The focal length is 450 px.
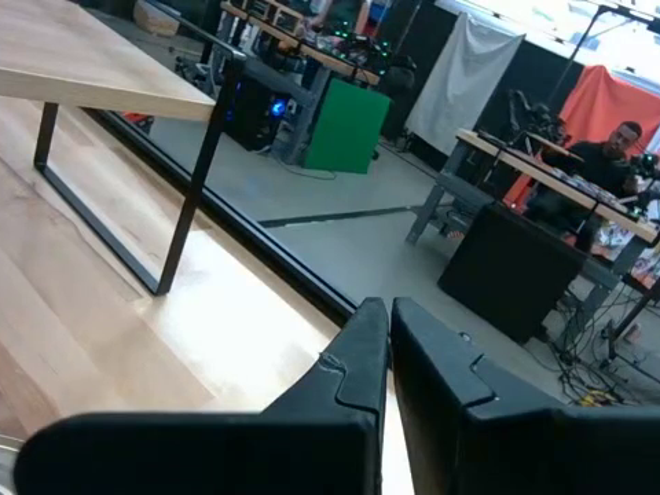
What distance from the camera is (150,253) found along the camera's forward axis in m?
0.364

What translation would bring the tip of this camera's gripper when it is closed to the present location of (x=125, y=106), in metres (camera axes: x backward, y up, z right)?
(-0.123, 0.090, -0.120)

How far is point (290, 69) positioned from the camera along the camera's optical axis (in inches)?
141.00

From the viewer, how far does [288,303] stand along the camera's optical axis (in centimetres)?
38.5

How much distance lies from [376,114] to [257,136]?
0.988m

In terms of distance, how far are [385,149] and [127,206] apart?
4.767 meters

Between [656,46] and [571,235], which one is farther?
[656,46]

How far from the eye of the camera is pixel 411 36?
14.420ft

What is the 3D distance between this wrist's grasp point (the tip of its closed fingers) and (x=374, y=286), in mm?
2258

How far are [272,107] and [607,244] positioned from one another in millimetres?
2415

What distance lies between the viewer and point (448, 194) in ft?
9.855

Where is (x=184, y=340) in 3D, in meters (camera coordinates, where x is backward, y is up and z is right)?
(-0.301, -0.061, -0.095)

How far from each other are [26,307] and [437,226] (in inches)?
125.98

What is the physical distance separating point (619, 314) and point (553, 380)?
31.86 inches

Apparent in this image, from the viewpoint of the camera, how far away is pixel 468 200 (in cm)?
266.6

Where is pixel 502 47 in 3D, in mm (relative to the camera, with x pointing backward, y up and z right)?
(-3924, 1798, 1553)

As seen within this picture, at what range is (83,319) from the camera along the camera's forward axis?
28.2 centimetres

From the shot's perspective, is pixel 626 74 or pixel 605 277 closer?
pixel 605 277

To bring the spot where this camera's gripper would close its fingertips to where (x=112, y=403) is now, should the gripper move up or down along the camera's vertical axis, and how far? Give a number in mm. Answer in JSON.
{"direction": "down", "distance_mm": 64}

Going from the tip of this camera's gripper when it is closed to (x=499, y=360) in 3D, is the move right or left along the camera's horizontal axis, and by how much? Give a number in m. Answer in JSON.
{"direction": "right", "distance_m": 0.825}

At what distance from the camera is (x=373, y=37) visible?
11.692 ft

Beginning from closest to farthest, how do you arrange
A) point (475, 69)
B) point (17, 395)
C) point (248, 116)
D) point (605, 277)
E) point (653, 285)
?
point (17, 395) → point (605, 277) → point (653, 285) → point (248, 116) → point (475, 69)

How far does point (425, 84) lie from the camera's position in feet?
14.599

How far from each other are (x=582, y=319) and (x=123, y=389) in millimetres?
2615

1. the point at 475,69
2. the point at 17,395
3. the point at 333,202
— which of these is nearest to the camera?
the point at 17,395

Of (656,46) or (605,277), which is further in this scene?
(656,46)

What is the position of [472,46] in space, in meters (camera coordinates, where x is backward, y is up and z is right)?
(-4.074, 1.871, 1.324)
